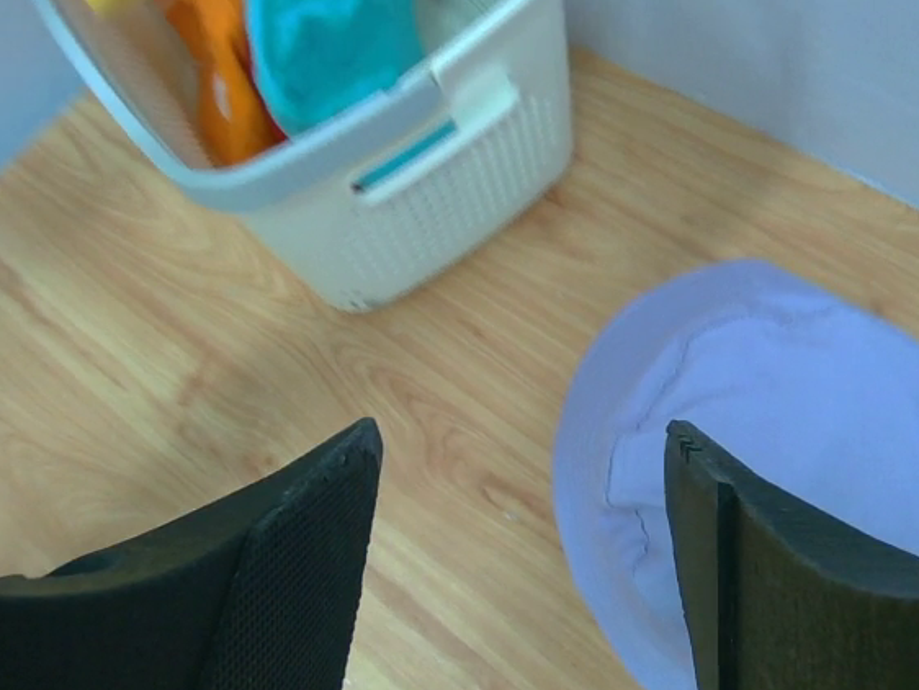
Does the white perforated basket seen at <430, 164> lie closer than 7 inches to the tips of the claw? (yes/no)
no

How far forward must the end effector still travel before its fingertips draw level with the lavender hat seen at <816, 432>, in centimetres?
4.7 centimetres

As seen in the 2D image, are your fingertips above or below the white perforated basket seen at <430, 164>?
below

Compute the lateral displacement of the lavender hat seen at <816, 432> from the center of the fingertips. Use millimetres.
right by 93 millimetres

